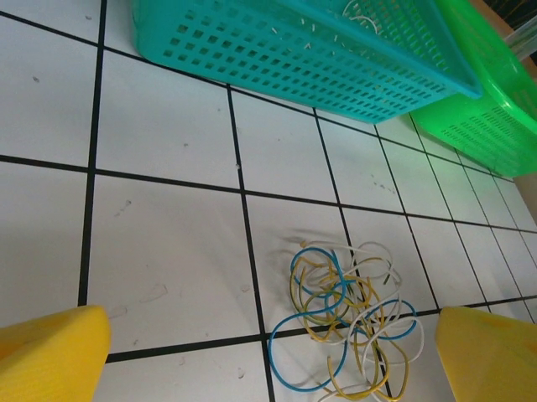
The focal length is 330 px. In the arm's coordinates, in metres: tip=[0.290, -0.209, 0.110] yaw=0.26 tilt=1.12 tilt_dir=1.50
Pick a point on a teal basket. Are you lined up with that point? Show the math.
Teal basket: at (294, 59)
Where the gripper would land, going straight down: (156, 358)
Offset right in the image ~ 0.047 m
Offset up in the image ~ 0.205 m
Image right, in the arm's axes = (cos(yaw), sin(yaw)) = (cos(0.26), sin(0.26)) = (0.966, 0.257)
Image up, in the arm's axes = (-sin(yaw), cos(yaw)) = (-0.257, 0.966)
Move = offset right * image right + offset up * image up = 0.047 * (0.966, 0.257) + 0.205 * (-0.257, 0.966) = (-0.007, 0.210) m
New position = tip + move = (0.290, -0.209) + (-0.007, 0.210) = (0.283, 0.001) m
Length of the move = sqrt((-0.007)**2 + 0.210**2) = 0.210 m
Lined up (within 0.02 m)? 0.210 >= 0.02, so no
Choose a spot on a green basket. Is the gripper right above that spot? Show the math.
Green basket: at (478, 117)
Where the gripper would land, going straight down: (156, 358)
Offset right in the image ~ 0.305 m
Offset up in the image ~ 0.271 m
Image right, in the arm's axes = (cos(yaw), sin(yaw)) = (cos(0.26), sin(0.26)) = (0.966, 0.257)
Image up, in the arm's axes = (-sin(yaw), cos(yaw)) = (-0.257, 0.966)
Move = offset right * image right + offset up * image up = 0.305 * (0.966, 0.257) + 0.271 * (-0.257, 0.966) = (0.225, 0.340) m
New position = tip + move = (0.290, -0.209) + (0.225, 0.340) = (0.515, 0.131) m
Length of the move = sqrt(0.225**2 + 0.340**2) = 0.408 m
Lined up (within 0.02 m)? 0.408 >= 0.02, so no
